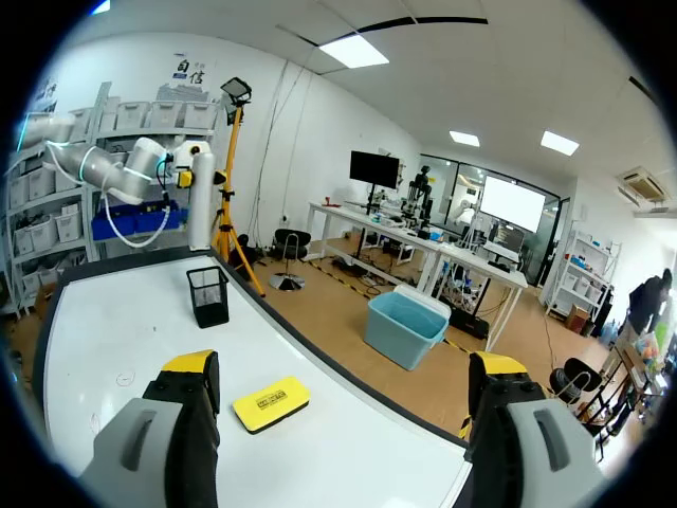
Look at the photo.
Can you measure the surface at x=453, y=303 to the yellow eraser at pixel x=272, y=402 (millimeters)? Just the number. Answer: 2573
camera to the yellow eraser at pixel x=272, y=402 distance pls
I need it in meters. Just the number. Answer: 0.248
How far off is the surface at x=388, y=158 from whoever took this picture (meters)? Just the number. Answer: 2.190
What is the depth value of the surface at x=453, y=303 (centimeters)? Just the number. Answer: 238.7
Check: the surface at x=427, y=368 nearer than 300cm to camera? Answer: yes
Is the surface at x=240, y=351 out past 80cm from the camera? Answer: no
